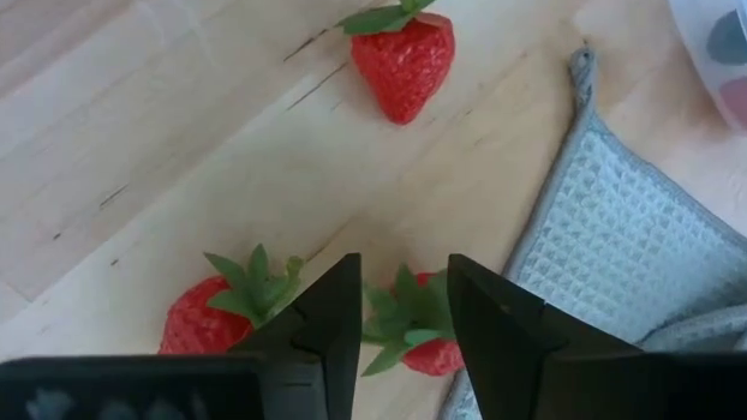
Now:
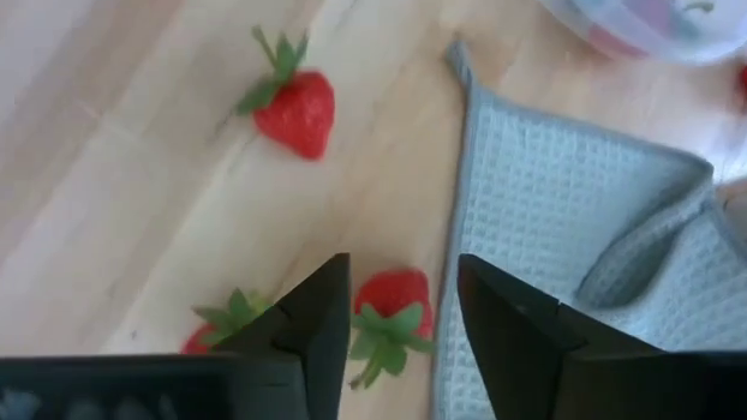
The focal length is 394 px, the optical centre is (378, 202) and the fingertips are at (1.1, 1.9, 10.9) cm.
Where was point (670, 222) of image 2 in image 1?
[735, 322]
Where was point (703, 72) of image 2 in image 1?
out of view
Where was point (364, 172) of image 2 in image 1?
[445, 158]
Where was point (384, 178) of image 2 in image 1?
[464, 173]
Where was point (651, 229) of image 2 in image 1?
[711, 323]
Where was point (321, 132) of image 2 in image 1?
[426, 92]
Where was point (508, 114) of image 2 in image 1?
[610, 149]
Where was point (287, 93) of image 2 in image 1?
[415, 28]
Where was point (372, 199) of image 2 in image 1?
[442, 193]
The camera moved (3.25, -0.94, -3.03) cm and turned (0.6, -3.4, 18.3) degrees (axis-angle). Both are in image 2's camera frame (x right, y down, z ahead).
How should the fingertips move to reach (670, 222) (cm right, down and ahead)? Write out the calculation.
Same point in image 1: (735, 322)
Lens distortion: small
Without the rotation = (735, 322) rotated by (-0.6, 3.4, -18.3) degrees = (803, 204)
Parallax in x = 803 - 670 = 133 px
Pixels from centre = 803 - 378 = 425 px
Depth = (focal length * move right - pixels from centre * move ahead) / parallax = (394 * 3.25 - 425 * (-3.03)) / 133 = (1280.5 - (-1287.75)) / 133 = 2568.25 / 133 = 19.3 cm
Right of the camera ≈ 14.5 cm
Down from the camera ≈ 1.0 cm
Offset = (right, down, depth) - fingertips = (14.5, 1.0, 19.3) - (1.1, 1.9, 10.9) = (13.4, -0.9, 8.4) cm
If I closed now, would that point be between the fingertips? no
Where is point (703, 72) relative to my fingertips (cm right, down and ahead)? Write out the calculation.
Same point in image 1: out of view, so can't triangulate
Depth by eye ≈ 22.4 cm
Right of the camera ≈ 18.8 cm
Down from the camera ≈ -7.5 cm
Offset = (right, down, depth) - fingertips = (18.8, -7.5, 22.4) - (1.1, 1.9, 10.9) = (17.7, -9.4, 11.5) cm
If I closed now, would that point be between the fingertips? no
